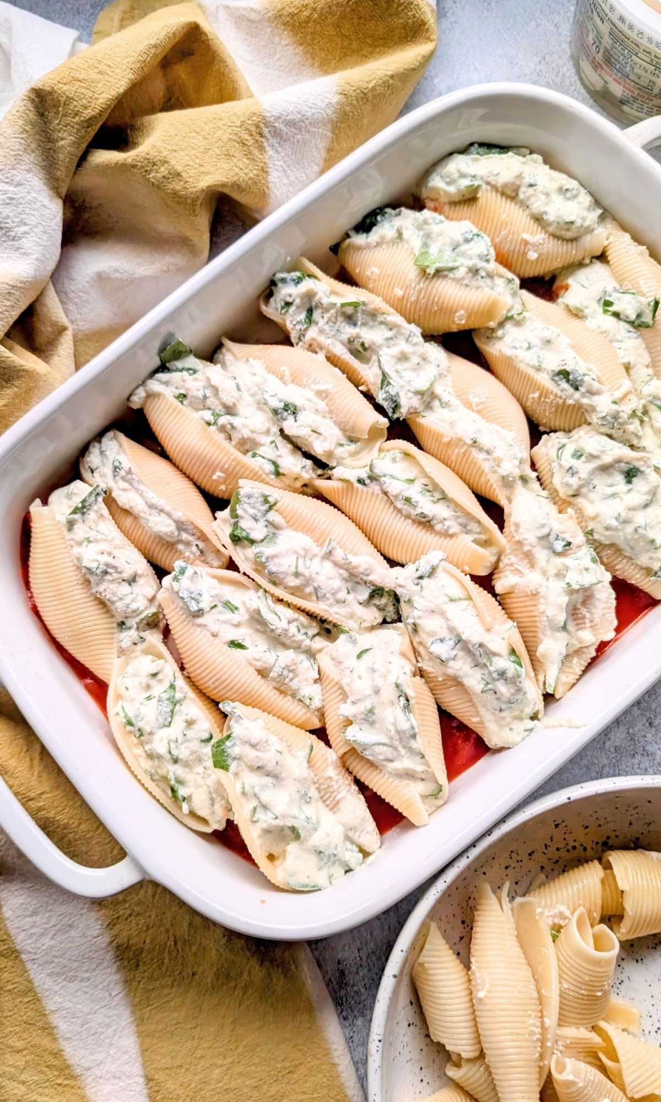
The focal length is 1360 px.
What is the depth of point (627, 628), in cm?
43.5
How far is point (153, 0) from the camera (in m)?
0.45
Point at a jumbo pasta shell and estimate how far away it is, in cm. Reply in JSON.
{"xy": [368, 767], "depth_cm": 41.8}
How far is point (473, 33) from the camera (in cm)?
48.1
